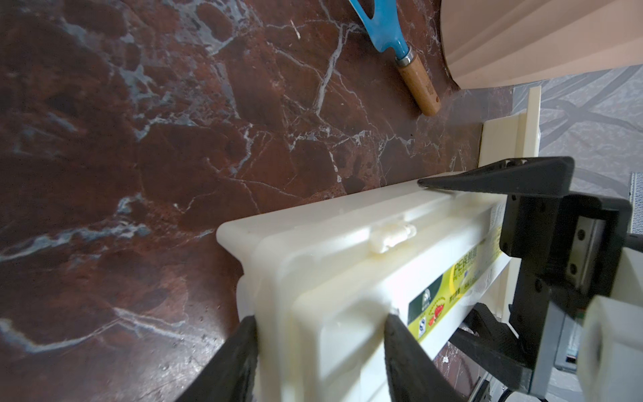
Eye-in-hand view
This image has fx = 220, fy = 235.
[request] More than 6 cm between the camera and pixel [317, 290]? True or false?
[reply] True
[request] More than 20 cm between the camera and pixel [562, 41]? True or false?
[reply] True
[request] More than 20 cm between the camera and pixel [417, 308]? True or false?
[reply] False
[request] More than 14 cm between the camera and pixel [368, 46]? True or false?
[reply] True
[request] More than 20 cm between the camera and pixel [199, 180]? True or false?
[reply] False
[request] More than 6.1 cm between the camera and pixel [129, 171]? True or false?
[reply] True
